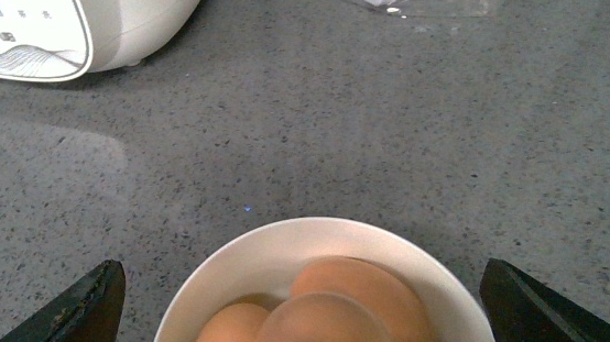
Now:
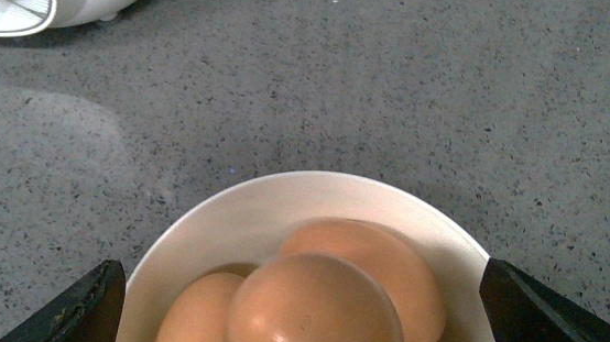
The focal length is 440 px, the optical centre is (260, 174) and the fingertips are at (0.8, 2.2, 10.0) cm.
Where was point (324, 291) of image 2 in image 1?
[334, 325]
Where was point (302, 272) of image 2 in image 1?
[316, 308]
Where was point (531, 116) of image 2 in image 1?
[512, 163]
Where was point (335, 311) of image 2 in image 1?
[344, 341]
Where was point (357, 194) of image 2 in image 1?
[359, 237]
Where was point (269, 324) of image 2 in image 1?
out of view
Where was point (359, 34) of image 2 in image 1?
[360, 84]
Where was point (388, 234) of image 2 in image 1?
[386, 272]
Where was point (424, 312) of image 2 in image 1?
[416, 340]
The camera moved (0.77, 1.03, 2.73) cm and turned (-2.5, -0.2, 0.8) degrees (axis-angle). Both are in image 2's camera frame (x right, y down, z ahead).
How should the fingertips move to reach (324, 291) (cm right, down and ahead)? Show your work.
In image 1: (334, 325)
Lens distortion: small, but there's too little parallax to triangulate reliably
Depth ≈ 8.9 cm
Right of the camera = (x − centre x) × depth / focal length = (324 − 260) × 8.9 / 440 = 1.3 cm
Down from the camera = (y − centre y) × depth / focal length = (291 − 174) × 8.9 / 440 = 2.4 cm
Offset = (right, down, depth) − fingertips = (1.3, 2.4, 8.9) − (0.8, 2.2, 10.0) = (0.5, 0.2, -1.1) cm
Between the fingers? yes
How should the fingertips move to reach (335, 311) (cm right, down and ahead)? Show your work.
In image 1: (344, 341)
Lens distortion: small
With the camera's turn undone = (344, 341) rotated by (2.5, 0.2, -0.8) degrees = (346, 318)
Shift in x = 346 − 335 = 11 px
Pixels from centre = 346 − 260 = 86 px
Depth = (focal length × move right − pixels from centre × move ahead) / shift = (440 × 0.77 − 86 × 2.73) / 11 = (338.8 − 234.78) / 11 = 104.02 / 11 = 9.5 cm
Right of the camera = (x − centre x) × depth / focal length = (335 − 260) × 9.5 / 440 = 1.6 cm
Down from the camera = (y − centre y) × depth / focal length = (311 − 174) × 9.5 / 440 = 3.0 cm
Offset = (right, down, depth) − fingertips = (1.6, 3.0, 9.5) − (0.8, 2.2, 10.0) = (0.8, 0.8, -0.5) cm
Between the fingers? yes
